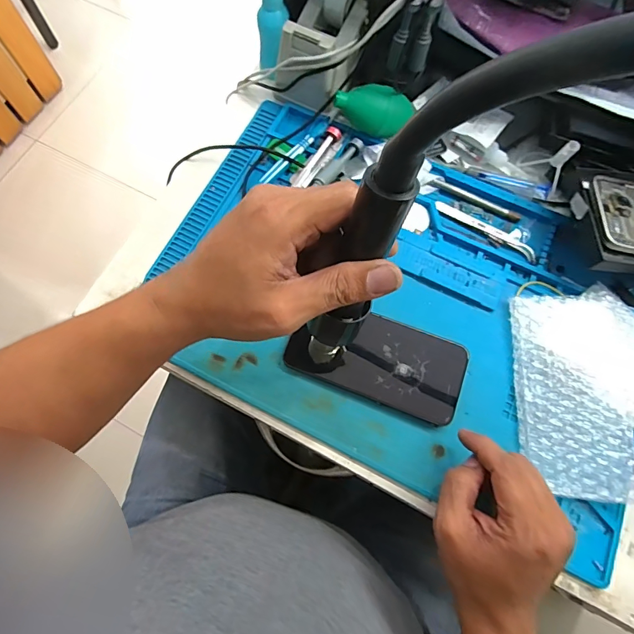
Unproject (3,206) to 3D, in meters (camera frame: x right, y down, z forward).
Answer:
(-1.032, -0.364, 1.266)

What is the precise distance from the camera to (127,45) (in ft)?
5.071

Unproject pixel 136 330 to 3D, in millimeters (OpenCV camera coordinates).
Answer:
(-112, 8, 248)

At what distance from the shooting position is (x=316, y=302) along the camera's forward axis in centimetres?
22.3

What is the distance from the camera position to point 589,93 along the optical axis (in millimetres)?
407

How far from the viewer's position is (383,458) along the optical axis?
1.239 ft

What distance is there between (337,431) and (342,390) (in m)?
0.037

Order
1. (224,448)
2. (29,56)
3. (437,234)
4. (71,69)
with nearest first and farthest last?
(437,234)
(224,448)
(29,56)
(71,69)

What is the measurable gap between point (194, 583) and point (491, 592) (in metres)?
0.208

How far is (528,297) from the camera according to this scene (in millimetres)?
409

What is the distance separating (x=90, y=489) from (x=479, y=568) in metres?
0.740

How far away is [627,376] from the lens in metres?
0.382

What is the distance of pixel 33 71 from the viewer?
48.05 inches

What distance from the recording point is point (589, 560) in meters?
0.363

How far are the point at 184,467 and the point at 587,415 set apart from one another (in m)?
0.439

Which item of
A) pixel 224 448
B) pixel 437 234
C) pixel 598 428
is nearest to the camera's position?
pixel 598 428

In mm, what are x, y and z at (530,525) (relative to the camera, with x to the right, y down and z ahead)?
(142, 139, 290)

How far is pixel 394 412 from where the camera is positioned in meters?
0.384

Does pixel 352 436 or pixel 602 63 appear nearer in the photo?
pixel 602 63

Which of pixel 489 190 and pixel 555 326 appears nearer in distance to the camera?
pixel 555 326

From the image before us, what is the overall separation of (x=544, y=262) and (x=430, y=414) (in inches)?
7.94

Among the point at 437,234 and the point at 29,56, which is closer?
the point at 437,234

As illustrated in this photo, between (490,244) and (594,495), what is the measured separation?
0.799 feet
